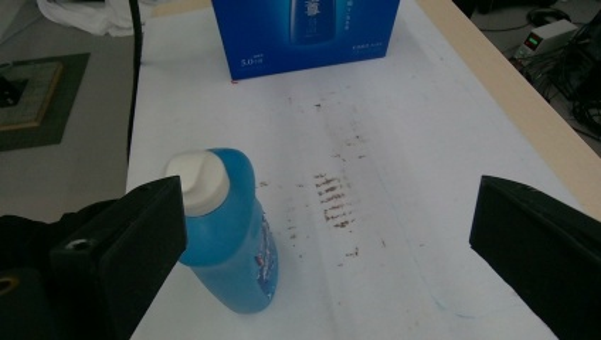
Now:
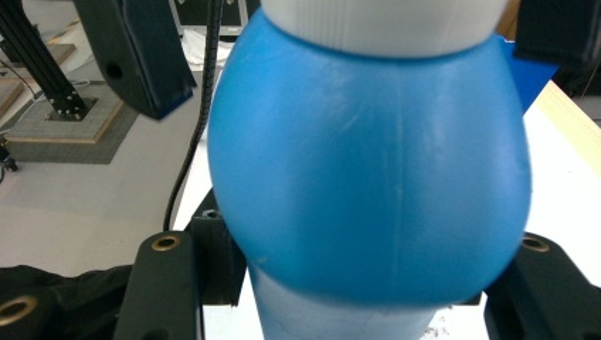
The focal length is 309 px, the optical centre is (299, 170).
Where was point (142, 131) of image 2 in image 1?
[86, 105]
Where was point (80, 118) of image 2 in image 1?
[13, 102]
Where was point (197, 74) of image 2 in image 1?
[128, 38]
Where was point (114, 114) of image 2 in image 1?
[50, 92]
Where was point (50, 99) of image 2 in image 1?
out of view
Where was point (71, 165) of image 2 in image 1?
[19, 150]
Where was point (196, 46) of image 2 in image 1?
[122, 8]
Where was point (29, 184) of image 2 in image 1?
out of view
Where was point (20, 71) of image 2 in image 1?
out of view
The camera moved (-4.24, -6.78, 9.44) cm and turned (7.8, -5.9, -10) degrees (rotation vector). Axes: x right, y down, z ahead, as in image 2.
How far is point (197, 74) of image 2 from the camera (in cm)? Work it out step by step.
Match in image 1: (128, 38)
Lens distortion: small
Without the rotation = (128, 38) rotated by (-7.8, 5.9, 10) degrees = (194, 68)
Shift in y = 68 - 74 = -6 px, too small to triangulate
Depth by eye ≈ 169.3 cm
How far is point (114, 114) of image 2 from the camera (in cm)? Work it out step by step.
Match in image 1: (50, 92)
Lens distortion: small
Without the rotation = (50, 92) rotated by (-7.8, 5.9, 10) degrees = (117, 104)
Shift in y = 104 - 114 = -10 px
Pixels from centre = 104 - 170 = -66 px
Depth = (focal length × move down - pixels from centre × move ahead) / shift = (309 × (-6.78) - (-66) × 9.44) / (-10) = (-2095.02 - (-623.04)) / (-10) = -1471.98 / (-10) = 147.2 cm
